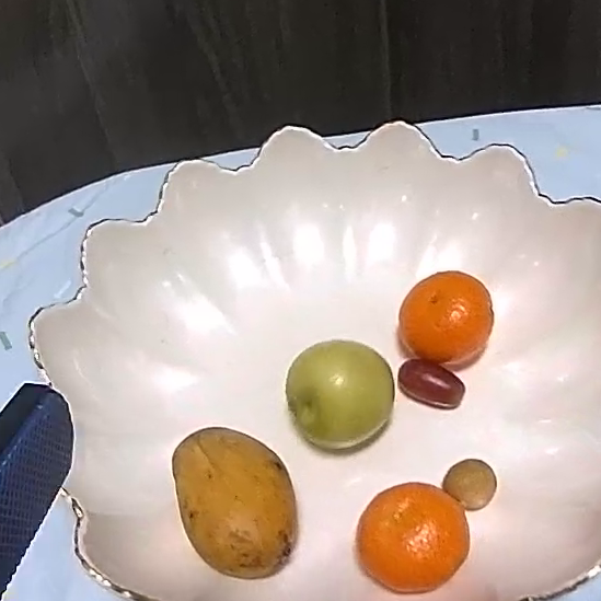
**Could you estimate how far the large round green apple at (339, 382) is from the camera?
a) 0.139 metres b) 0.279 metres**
b) 0.279 metres

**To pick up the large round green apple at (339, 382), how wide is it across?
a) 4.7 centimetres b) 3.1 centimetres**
a) 4.7 centimetres

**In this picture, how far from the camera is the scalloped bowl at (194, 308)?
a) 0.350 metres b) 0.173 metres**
a) 0.350 metres

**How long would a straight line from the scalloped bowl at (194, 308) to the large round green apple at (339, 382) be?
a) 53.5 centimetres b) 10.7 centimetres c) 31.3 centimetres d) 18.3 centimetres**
b) 10.7 centimetres

